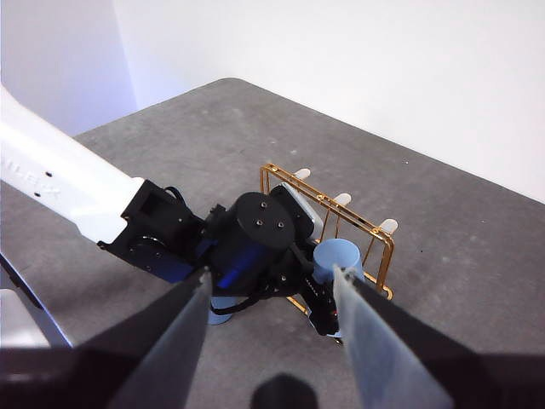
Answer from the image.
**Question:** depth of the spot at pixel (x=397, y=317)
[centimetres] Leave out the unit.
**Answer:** 9.7

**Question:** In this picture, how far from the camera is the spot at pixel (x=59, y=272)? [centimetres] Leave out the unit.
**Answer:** 62.0

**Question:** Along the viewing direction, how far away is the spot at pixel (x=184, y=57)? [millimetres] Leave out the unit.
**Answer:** 1251

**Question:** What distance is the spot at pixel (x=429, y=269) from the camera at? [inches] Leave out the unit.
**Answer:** 25.4

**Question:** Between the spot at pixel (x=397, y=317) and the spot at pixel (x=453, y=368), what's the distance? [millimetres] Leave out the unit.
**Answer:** 32

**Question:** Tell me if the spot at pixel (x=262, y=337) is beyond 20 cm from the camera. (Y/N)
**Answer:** Y

